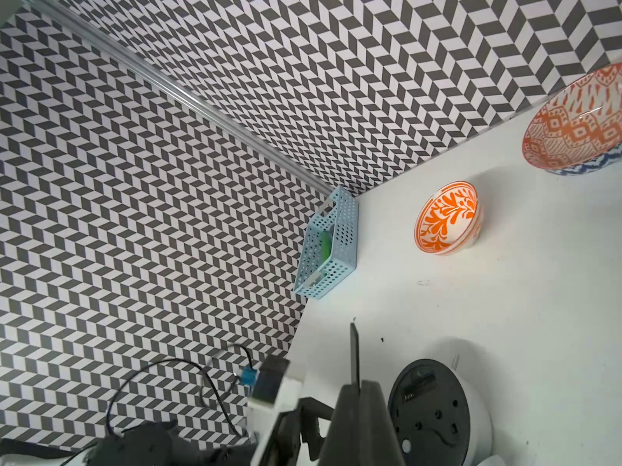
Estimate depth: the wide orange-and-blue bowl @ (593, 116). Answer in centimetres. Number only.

26.8

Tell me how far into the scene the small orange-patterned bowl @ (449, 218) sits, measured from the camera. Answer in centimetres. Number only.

38.8

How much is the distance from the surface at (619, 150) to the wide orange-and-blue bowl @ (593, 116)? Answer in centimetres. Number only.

8.6

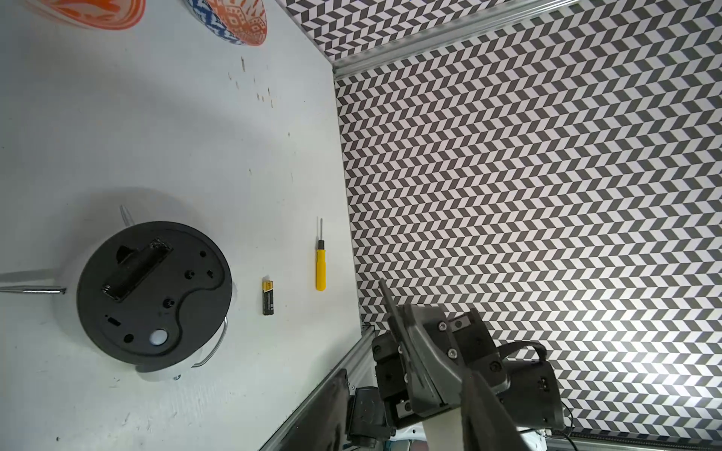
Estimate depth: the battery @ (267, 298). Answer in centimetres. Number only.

41.3

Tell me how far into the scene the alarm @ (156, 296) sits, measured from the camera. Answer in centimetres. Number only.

22.8

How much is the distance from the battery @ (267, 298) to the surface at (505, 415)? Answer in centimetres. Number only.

41.0

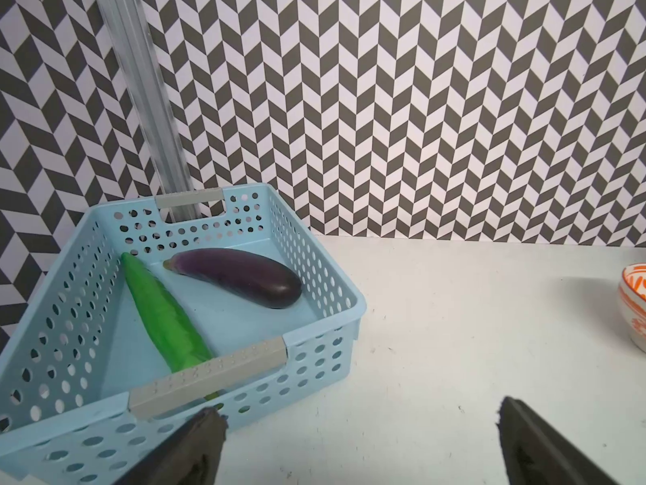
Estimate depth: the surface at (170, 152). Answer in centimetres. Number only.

43.0

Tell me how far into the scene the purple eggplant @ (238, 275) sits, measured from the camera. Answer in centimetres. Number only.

30.2

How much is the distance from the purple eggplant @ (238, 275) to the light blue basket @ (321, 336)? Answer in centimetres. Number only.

15.1

